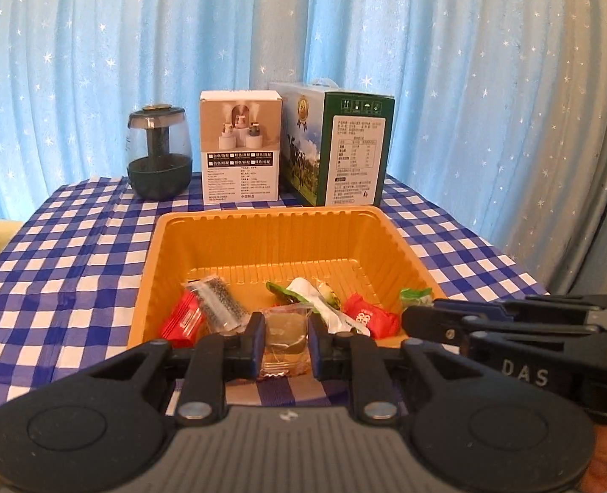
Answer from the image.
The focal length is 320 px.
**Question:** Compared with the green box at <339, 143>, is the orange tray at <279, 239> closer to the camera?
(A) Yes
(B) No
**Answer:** A

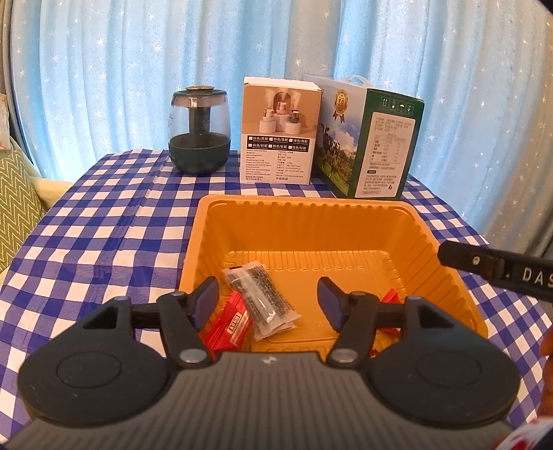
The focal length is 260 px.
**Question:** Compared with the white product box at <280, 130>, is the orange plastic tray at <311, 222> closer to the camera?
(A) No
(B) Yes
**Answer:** B

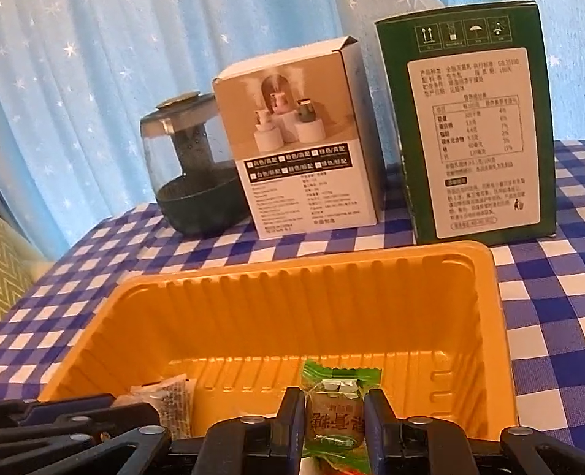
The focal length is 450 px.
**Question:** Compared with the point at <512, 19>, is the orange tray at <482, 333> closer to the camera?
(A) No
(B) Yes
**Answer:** B

